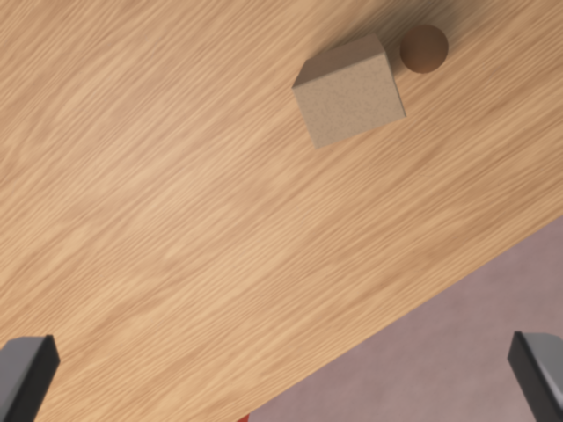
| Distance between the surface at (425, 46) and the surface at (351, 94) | 90mm |
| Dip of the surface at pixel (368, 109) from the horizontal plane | 0 deg |
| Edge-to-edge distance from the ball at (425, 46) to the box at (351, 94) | 10mm |
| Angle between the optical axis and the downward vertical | 23 deg |
